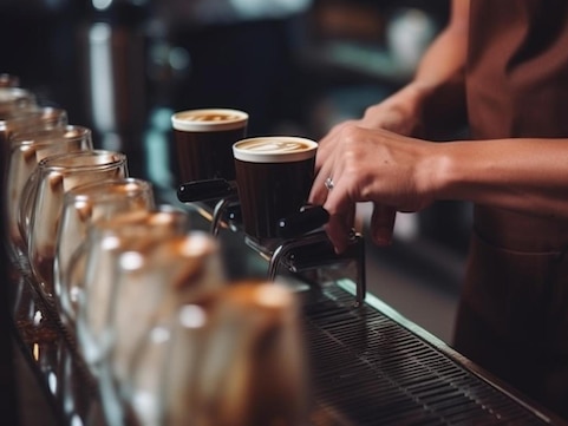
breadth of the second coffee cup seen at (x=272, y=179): 0.07 m.
